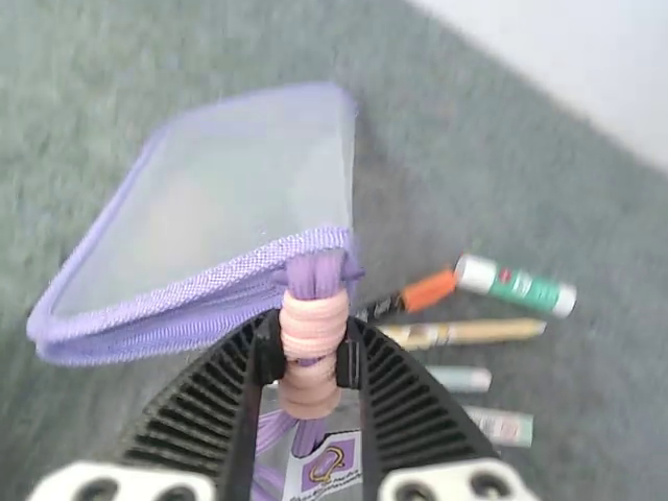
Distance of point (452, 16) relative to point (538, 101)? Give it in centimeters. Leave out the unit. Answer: 10.1
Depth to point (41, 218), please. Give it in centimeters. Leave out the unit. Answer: 29.1
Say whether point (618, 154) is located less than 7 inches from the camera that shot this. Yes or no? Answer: No.
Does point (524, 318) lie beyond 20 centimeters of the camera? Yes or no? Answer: Yes.
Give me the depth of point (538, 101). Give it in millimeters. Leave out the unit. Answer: 393
